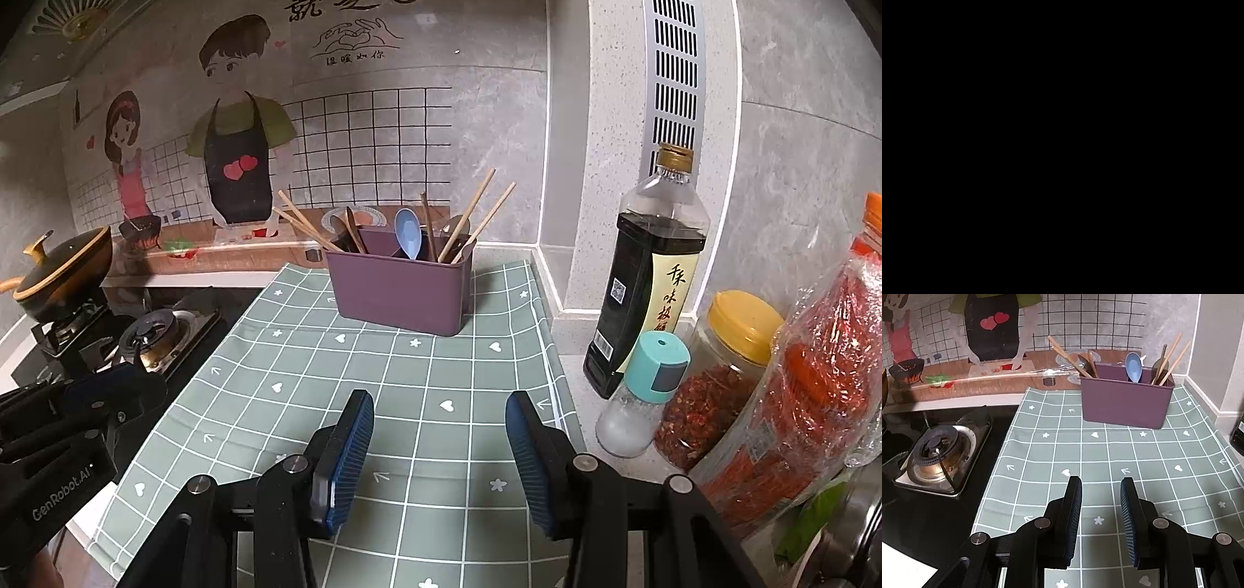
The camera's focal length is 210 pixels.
Of the counter @ [1133, 470] and the purple utensil holder @ [1126, 405], the lower depth value goes to the counter.
The distance of point [1221, 447] from the purple utensil holder @ [1126, 405] is about 0.218 meters.
The camera depth at point [1131, 490] is 0.104 meters.
From where the picture was taken, point [1162, 387] is about 0.357 meters away.
Looking through the camera, point [1221, 447] is about 0.337 meters away.
Measured point to point, point [998, 370] and the counter @ [1133, 470] are 0.452 meters apart.
The camera depth at point [929, 484] is 0.339 meters.
